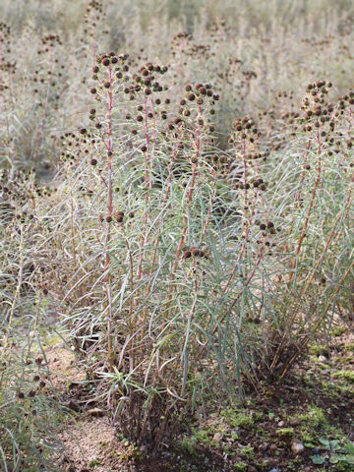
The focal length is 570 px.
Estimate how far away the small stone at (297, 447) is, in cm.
309.0
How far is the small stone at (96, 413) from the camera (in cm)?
312.9
